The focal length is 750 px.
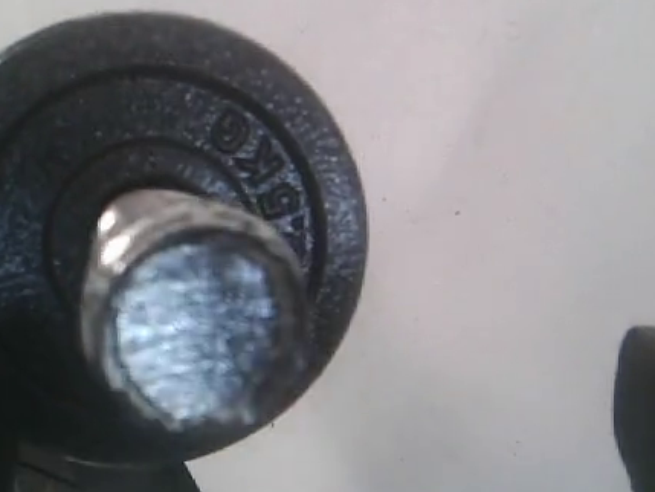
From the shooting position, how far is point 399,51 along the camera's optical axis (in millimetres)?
271

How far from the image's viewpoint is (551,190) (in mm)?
233

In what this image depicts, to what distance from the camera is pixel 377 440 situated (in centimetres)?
28.7

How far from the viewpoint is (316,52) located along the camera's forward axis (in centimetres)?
30.1

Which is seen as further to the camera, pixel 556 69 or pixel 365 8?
pixel 365 8

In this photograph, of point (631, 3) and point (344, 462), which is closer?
point (631, 3)

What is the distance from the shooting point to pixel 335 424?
11.86 inches

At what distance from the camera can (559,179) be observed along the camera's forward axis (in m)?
0.231

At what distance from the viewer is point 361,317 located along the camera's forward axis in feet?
0.948

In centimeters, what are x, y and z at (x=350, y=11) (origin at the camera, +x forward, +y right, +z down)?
(28.7, 0.9, -8.9)

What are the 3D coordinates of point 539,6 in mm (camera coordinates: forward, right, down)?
(233, 64, -73)

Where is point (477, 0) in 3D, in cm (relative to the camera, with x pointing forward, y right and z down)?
(24.8, 4.9, -8.0)

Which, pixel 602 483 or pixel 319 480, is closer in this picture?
pixel 602 483

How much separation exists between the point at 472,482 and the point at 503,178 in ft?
0.336

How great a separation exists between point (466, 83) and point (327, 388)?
5.16 inches

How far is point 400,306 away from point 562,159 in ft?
0.261

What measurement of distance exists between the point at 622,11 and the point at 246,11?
0.551 ft

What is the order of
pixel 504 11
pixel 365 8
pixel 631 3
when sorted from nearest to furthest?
1. pixel 631 3
2. pixel 504 11
3. pixel 365 8

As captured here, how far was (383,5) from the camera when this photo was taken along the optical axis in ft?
0.903

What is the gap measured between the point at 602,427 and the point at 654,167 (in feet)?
0.250

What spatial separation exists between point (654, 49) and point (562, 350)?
0.090m

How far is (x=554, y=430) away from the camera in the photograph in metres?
0.236

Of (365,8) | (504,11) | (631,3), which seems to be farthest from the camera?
(365,8)
